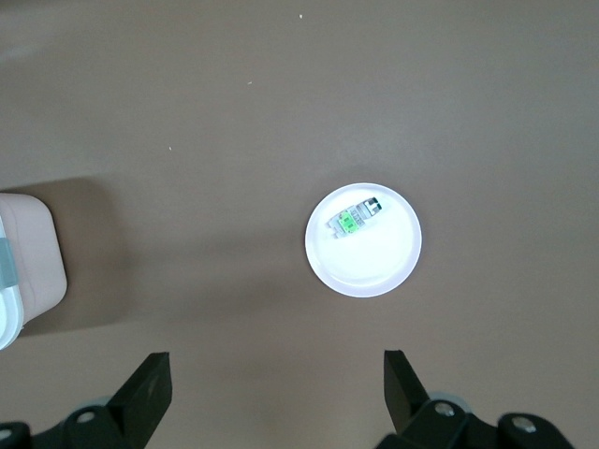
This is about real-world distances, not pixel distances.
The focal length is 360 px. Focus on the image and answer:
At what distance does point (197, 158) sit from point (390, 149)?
31.2cm

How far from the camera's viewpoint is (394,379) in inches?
5.20

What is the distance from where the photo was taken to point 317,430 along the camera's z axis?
2.078 ft

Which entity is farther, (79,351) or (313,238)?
(79,351)

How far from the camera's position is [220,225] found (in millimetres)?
600

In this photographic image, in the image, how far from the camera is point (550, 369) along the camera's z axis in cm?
60.4

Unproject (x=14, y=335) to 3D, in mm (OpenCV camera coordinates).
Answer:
(-385, 147, 482)

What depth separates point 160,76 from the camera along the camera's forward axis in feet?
1.893

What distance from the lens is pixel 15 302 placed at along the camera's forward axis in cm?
47.4

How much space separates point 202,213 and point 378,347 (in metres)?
0.371

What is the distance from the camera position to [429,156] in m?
0.574

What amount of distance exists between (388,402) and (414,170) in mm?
486

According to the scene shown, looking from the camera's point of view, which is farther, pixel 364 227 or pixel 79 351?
pixel 79 351

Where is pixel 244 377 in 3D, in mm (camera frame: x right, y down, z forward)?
(-99, 264, 628)

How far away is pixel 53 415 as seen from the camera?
652 millimetres

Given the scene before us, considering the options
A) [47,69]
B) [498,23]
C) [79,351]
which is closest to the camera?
[498,23]

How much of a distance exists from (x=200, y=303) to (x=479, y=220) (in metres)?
0.482
